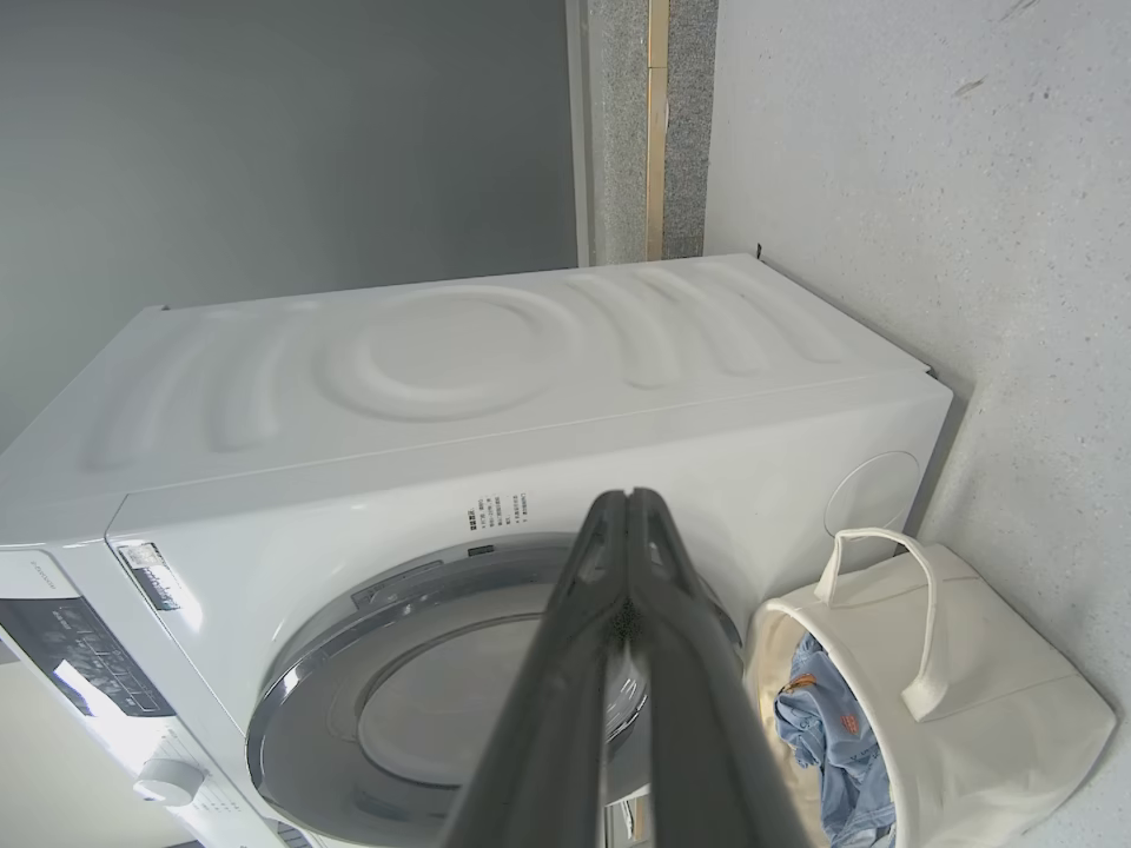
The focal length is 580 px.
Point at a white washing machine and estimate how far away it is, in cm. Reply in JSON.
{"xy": [252, 543], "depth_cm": 42.3}
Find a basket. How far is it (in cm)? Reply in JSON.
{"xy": [991, 720], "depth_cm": 43.5}
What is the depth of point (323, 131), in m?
1.038
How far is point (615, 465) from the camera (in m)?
0.471
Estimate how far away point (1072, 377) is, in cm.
45.3
